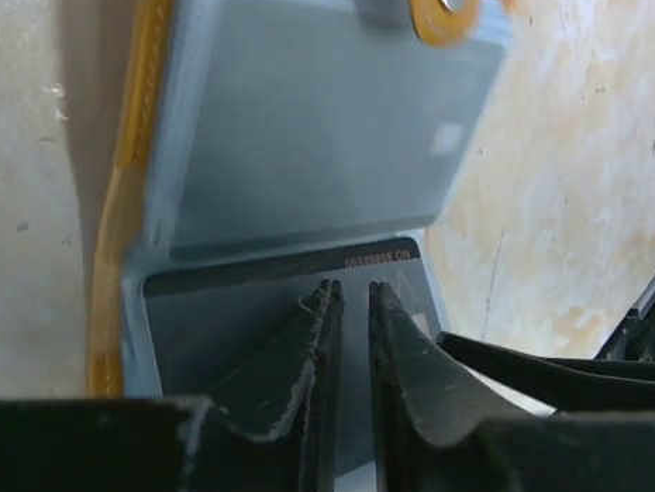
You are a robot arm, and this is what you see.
**Question:** Can you tell how far the card holder at pixel [310, 120] is from the camera? I need it in centimetres. Round it.
**Answer:** I'd estimate 12 cm.

**Question:** Can you tell how far the spot at pixel [330, 89] is from the camera? I need it in centimetres. Round it.
**Answer:** I'd estimate 12 cm.

**Question:** Can you tell how far the spot at pixel [223, 182] is from the camera? I need it in centimetres. Round it.
**Answer:** I'd estimate 12 cm.

**Question:** Can you tell how far the spot at pixel [266, 109] is from the camera? I need it in centimetres. Round it.
**Answer:** I'd estimate 12 cm.

**Question:** Can you tell how far the spot at pixel [71, 112] is from the camera? I need it in centimetres. Round it.
**Answer:** I'd estimate 11 cm.

**Question:** Can you tell how far the spot at pixel [283, 27] is from the camera? I need it in centimetres. Round it.
**Answer:** I'd estimate 11 cm.

**Question:** Checking: how far is the spot at pixel [326, 86] from my camera right now? I need it in centimetres. Round it.
**Answer:** 12 cm from the camera.

**Question:** What is the distance between the camera and the spot at pixel [135, 296]? I need it in centimetres. Round it.
**Answer:** Around 12 cm.

